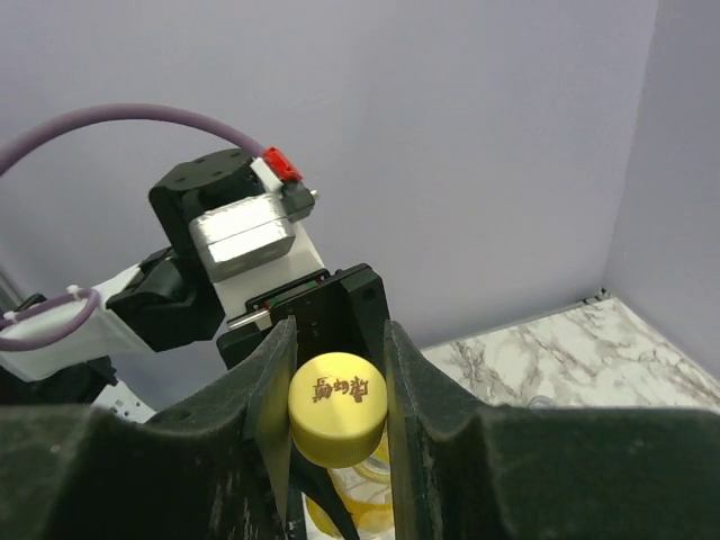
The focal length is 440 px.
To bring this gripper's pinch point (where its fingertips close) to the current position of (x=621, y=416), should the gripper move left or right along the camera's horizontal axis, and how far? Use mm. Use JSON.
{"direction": "right", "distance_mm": 25}

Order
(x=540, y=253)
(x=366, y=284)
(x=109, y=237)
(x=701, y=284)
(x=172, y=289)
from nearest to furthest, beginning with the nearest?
(x=366, y=284), (x=172, y=289), (x=109, y=237), (x=701, y=284), (x=540, y=253)

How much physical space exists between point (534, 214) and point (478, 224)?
0.11 metres

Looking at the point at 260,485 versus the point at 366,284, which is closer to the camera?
the point at 260,485

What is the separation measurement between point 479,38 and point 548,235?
40.1 cm

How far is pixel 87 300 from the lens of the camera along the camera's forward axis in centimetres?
34.8

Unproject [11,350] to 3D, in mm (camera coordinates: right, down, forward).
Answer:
(-299, 66, 370)

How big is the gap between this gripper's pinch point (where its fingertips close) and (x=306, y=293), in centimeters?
9.1

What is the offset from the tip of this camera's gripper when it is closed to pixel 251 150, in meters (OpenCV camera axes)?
(-0.052, -0.083, 0.079)

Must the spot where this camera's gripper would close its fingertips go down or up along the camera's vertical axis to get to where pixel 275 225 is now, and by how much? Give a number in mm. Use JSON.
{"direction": "up", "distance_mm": 41}

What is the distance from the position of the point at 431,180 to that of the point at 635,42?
0.38m

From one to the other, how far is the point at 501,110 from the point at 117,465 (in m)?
0.74

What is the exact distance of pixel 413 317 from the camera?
0.88 metres

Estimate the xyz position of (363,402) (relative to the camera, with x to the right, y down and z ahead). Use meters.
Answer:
(0.000, 0.035, 0.119)

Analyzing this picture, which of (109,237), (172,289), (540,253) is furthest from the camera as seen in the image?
(540,253)

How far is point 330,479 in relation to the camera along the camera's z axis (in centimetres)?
21.7

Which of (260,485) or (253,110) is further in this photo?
(253,110)

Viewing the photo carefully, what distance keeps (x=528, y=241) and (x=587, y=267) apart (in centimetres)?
18.6

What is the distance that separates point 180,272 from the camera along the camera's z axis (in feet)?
1.05

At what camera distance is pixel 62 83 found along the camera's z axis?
0.52 metres

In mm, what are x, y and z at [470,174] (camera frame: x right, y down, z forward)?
(179, -164, 734)

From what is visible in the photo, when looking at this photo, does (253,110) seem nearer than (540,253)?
Yes

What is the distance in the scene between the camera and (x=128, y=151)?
0.58m

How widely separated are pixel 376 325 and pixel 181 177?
15.5 cm

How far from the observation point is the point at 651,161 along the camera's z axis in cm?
75.0

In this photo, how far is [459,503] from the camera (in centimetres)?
3.8

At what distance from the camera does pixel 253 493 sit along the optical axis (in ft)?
0.23
